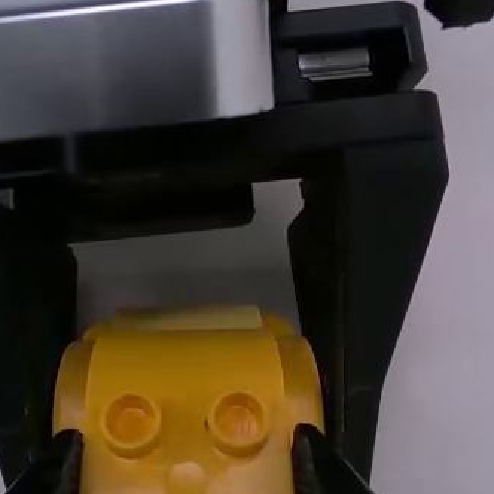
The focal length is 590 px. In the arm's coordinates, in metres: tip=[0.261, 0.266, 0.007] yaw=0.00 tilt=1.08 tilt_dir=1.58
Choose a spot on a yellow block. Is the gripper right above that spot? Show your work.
Yellow block: pixel (186, 398)
Going straight down, the gripper lands at: (192, 461)
Offset right in the image ≈ 0.000 m
Offset up in the image ≈ 0.008 m
Image right, in the arm's axes = (cos(yaw), sin(yaw)) = (cos(0.00), sin(0.00)) = (1.000, 0.000)
Image up, in the arm's axes = (-sin(yaw), cos(yaw)) = (0.000, 1.000)
Move = offset right × image right + offset up × image up = 0.000 × (1.000, 0.000) + 0.008 × (0.000, 1.000) = (0.000, 0.008) m
Target = tip + move = (0.261, 0.266) + (0.000, 0.008) = (0.261, 0.274) m
Distance to move = √(0.000² + 0.008²) = 0.008 m
Lined up (within 0.02 m)? 0.008 < 0.02, so yes
